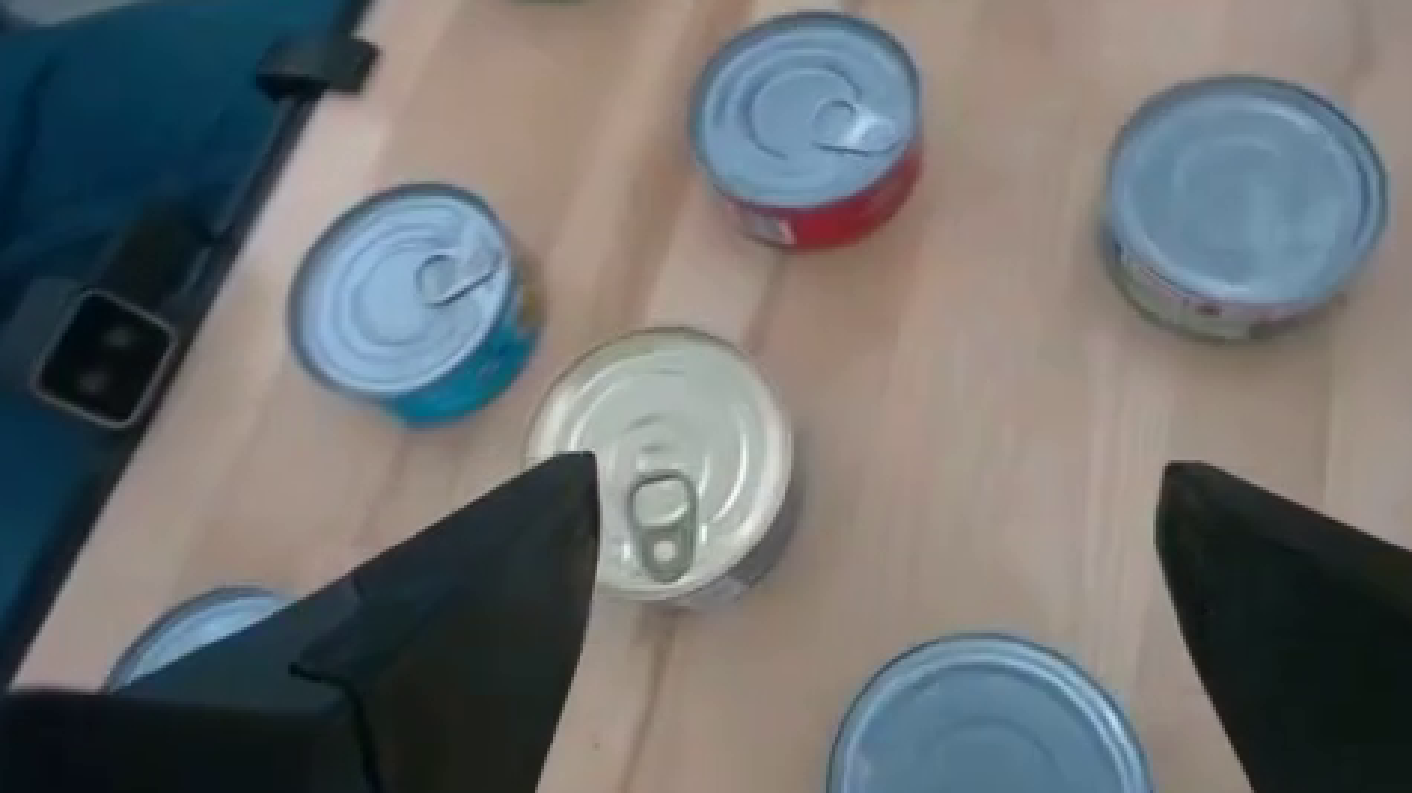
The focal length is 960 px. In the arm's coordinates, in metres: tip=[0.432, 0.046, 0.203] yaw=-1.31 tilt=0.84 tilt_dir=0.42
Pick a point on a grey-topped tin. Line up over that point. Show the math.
Grey-topped tin: pixel (991, 749)
Going straight down, the gripper lands at: (957, 683)
Error right in the image ≈ 0.008 m
Error up in the image ≈ -0.017 m
Image right, in the arm's axes = (cos(yaw), sin(yaw)) = (cos(-1.31), sin(-1.31)) = (0.258, -0.966)
Image up, in the arm's axes = (-sin(yaw), cos(yaw)) = (0.966, 0.258)
Move = error right · image right + error up · image up = 0.008 · (0.258, -0.966) + (-0.017) · (0.966, 0.258) = (-0.014, -0.012) m
New position = tip + move = (0.432, 0.046) + (-0.014, -0.012) = (0.418, 0.034) m
Length of the move = √((-0.014)² + (-0.012)²) = 0.018 m
Lined up before the move (within 0.02 m)? 0.018 < 0.02, so yes
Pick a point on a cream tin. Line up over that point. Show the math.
Cream tin: pixel (655, 461)
Going straight down, the gripper lands at: (957, 683)
Error right in the image ≈ -0.086 m
Error up in the image ≈ 0.063 m
Image right, in the arm's axes = (cos(yaw), sin(yaw)) = (cos(-1.31), sin(-1.31)) = (0.258, -0.966)
Image up, in the arm's axes = (-sin(yaw), cos(yaw)) = (0.966, 0.258)
Move = error right · image right + error up · image up = -0.086 · (0.258, -0.966) + 0.063 · (0.966, 0.258) = (0.039, 0.099) m
New position = tip + move = (0.432, 0.046) + (0.039, 0.099) = (0.471, 0.145) m
Length of the move = √(0.039² + 0.099²) = 0.106 m
Lined up before the move (within 0.02 m)? 0.106 ≥ 0.02, so no
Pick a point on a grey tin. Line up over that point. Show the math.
Grey tin: pixel (1244, 194)
Going straight down, the gripper lands at: (957, 683)
Error right in the image ≈ 0.101 m
Error up in the image ≈ 0.145 m
Image right, in the arm's axes = (cos(yaw), sin(yaw)) = (cos(-1.31), sin(-1.31)) = (0.258, -0.966)
Image up, in the arm's axes = (-sin(yaw), cos(yaw)) = (0.966, 0.258)
Move = error right · image right + error up · image up = 0.101 · (0.258, -0.966) + 0.145 · (0.966, 0.258) = (0.166, -0.060) m
New position = tip + move = (0.432, 0.046) + (0.166, -0.060) = (0.598, -0.014) m
Length of the move = √(0.166² + (-0.060)²) = 0.177 m
Lined up before the move (within 0.02 m)? 0.177 ≥ 0.02, so no
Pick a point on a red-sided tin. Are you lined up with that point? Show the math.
Red-sided tin: pixel (804, 123)
Going straight down, the gripper lands at: (957, 683)
Error right in the image ≈ -0.041 m
Error up in the image ≈ 0.188 m
Image right, in the arm's axes = (cos(yaw), sin(yaw)) = (cos(-1.31), sin(-1.31)) = (0.258, -0.966)
Image up, in the arm's axes = (-sin(yaw), cos(yaw)) = (0.966, 0.258)
Move = error right · image right + error up · image up = -0.041 · (0.258, -0.966) + 0.188 · (0.966, 0.258) = (0.171, 0.088) m
New position = tip + move = (0.432, 0.046) + (0.171, 0.088) = (0.603, 0.134) m
Length of the move = √(0.171² + 0.088²) = 0.192 m
Lined up (within 0.02 m)? 0.192 ≥ 0.02, so no
